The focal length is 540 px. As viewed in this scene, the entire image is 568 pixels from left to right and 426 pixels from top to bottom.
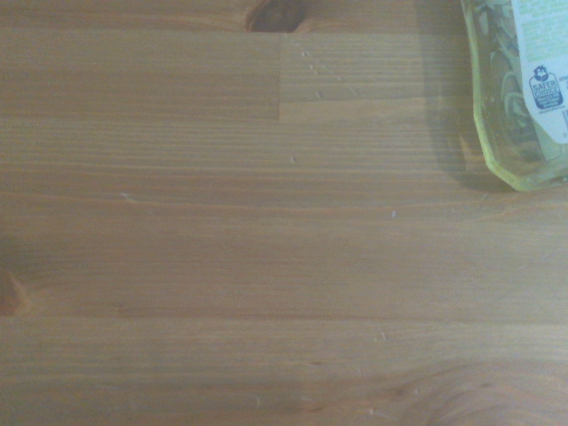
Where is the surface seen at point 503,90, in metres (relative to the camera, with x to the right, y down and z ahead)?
(0.100, -0.058, 0.244)

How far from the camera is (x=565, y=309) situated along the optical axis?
0.245 m

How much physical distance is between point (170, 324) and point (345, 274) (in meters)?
0.083

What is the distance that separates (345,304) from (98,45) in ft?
0.569

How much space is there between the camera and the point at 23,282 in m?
0.247

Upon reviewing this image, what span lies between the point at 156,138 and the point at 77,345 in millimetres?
102

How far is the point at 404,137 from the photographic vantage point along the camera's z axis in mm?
258

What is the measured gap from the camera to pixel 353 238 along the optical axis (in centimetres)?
25.0

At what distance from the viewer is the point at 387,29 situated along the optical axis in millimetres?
266

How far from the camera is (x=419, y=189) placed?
0.254 meters

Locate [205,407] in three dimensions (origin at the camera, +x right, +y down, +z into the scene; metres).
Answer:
(-0.033, 0.083, 0.238)

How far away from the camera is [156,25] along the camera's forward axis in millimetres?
267

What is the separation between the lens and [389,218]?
25.1 centimetres

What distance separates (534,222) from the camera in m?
0.251

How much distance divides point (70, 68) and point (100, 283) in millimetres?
106

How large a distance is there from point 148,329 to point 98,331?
23mm

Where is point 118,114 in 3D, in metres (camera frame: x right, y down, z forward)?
(-0.078, -0.050, 0.260)

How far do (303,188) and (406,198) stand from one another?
0.048 m
